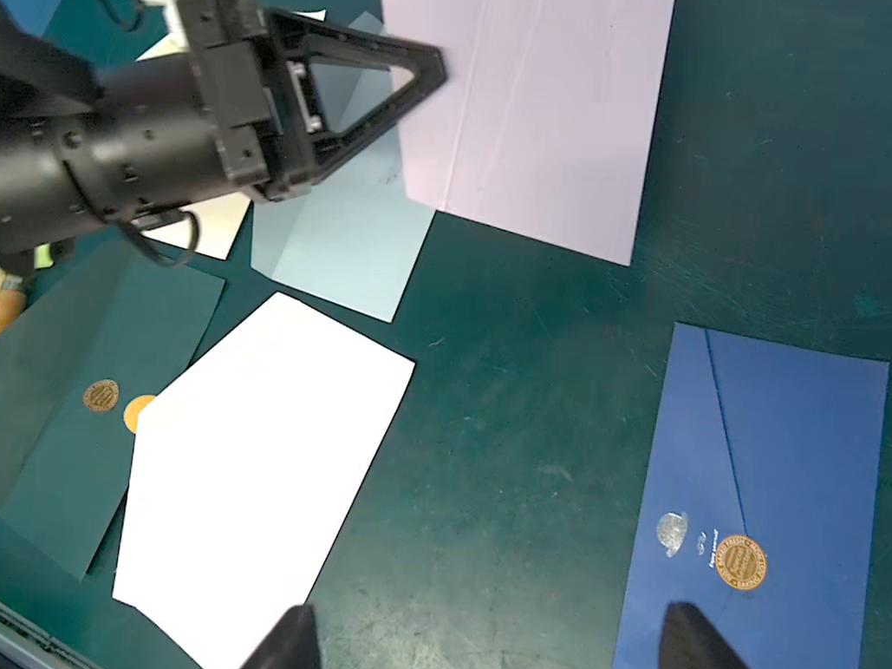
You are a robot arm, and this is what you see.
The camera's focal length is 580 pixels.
distance, fingertips to the dark blue paper envelope at pixel (769,416)	281 mm
end effector to the gold seal at pixel (740,560) axial	160 mm
the gold seal at pixel (740,560) side relative to gripper (left/right)	Right
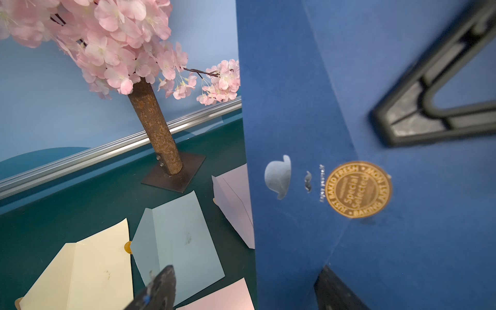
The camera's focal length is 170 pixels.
distance, fingertips to the blue envelope at pixel (326,55)	101 mm
end effector to the lavender envelope at pixel (231,190) axial	311 mm
the lavender envelope at pixel (231,190) side relative to gripper (left/right)	Left
